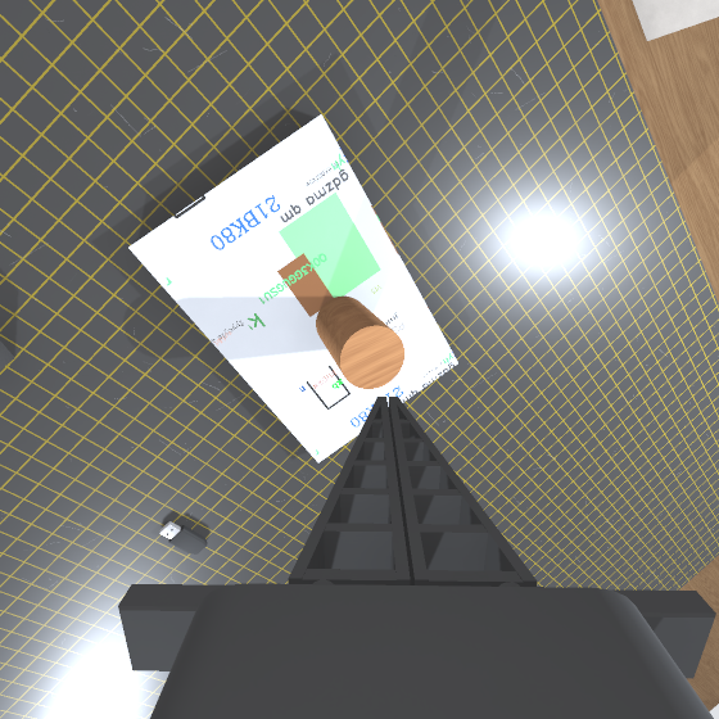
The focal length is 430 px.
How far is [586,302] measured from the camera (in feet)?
1.360

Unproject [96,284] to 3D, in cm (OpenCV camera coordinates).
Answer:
(-17.9, -5.1, 29.2)

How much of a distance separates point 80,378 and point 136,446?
0.068 metres

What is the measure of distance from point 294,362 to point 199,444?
0.357 feet

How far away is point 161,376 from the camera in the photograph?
327 millimetres

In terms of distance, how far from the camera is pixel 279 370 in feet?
1.093

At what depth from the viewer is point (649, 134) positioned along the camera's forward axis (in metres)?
0.368

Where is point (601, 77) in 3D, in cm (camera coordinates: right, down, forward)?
(19.1, -22.2, 33.8)

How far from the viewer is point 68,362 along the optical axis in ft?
1.000

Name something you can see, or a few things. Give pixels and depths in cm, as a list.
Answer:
- USB stick [184,538]: 37.6 cm
- book [284,275]: 30.8 cm
- cylinder [360,343]: 25.8 cm

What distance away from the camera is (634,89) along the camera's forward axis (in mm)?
1218

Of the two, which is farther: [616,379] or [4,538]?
[616,379]

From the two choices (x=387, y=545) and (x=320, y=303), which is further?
(x=320, y=303)

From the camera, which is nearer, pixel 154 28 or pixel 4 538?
pixel 154 28

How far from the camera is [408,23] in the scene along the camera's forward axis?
28.8 cm

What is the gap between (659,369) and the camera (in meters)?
0.477

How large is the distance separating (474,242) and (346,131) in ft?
0.444

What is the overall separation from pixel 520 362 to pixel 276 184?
278mm
